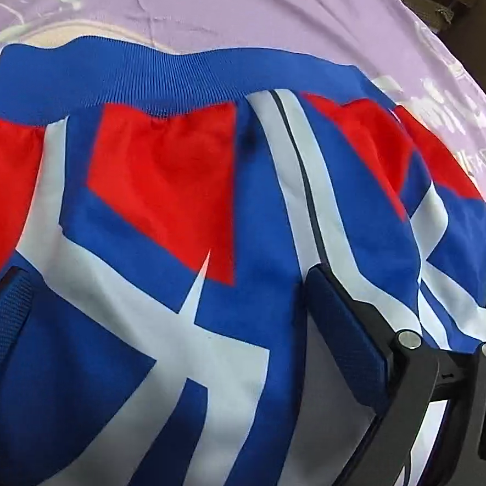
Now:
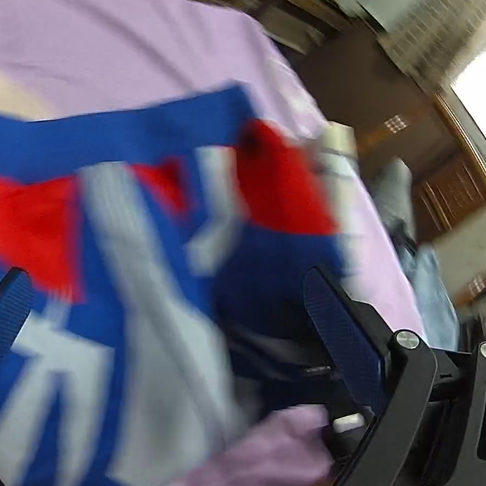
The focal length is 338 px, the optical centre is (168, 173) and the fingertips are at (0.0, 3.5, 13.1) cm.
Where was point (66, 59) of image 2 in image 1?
[201, 15]
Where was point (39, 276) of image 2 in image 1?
[167, 239]
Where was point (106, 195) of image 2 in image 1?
[267, 131]
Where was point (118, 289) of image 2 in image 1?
[283, 259]
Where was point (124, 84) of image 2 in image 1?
[271, 36]
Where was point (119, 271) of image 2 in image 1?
[286, 233]
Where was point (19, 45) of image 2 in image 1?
[145, 5]
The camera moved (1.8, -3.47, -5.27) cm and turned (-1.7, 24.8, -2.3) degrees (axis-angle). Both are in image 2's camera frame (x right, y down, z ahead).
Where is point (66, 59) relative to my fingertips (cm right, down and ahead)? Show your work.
Same point in image 1: (201, 15)
Lens distortion: large, but it mostly cancels out here
With the camera's turn undone = (201, 15) rotated by (1.7, -24.8, 2.3) degrees = (57, -7)
Shift in y = -7 - 59 = -66 px
Pixels from centre = -7 - 173 = -180 px
Depth = (focal length · move down - pixels from centre · move ahead) / shift = (338 · (-3.47) - (-180) · (-5.27)) / (-66) = (-1172.86 - 948.6) / (-66) = -2121.46 / (-66) = 32.1 cm
Right of the camera ≈ -10.4 cm
Down from the camera ≈ -11.7 cm
From the fingertips = (right, down, depth) - fingertips = (-10.4, -11.7, 32.1) - (0.0, 3.5, 13.1) = (-10.4, -15.2, 19.0) cm
Between the fingers? no
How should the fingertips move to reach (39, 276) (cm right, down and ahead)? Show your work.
Same point in image 1: (167, 239)
Lens distortion: too large to triangulate
Estimated depth ≈ 16.0 cm
Right of the camera ≈ -6.7 cm
Down from the camera ≈ 5.3 cm
From the fingertips = (right, down, depth) - fingertips = (-6.7, 5.3, 16.0) - (0.0, 3.5, 13.1) = (-6.7, 1.8, 2.9) cm
Between the fingers? no
